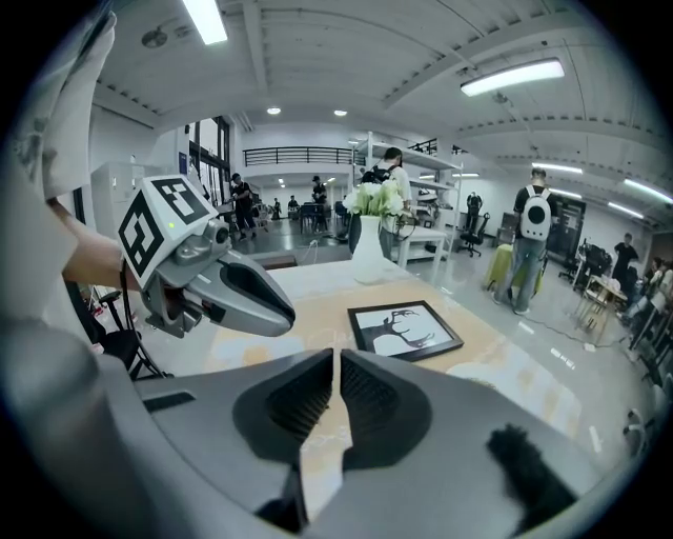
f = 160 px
Between the spot at (279, 248) and the spot at (219, 191), the one closer to the camera is the spot at (279, 248).
Between the spot at (321, 230) and the spot at (398, 342), the one closer to the camera is the spot at (398, 342).
Between the spot at (242, 365) and the spot at (296, 358), the one closer to the camera is the spot at (296, 358).
The Euclidean distance from the spot at (296, 358) to the spot at (321, 230) measures 4.16m.
The spot at (278, 195) is at a depth of 4.40m.
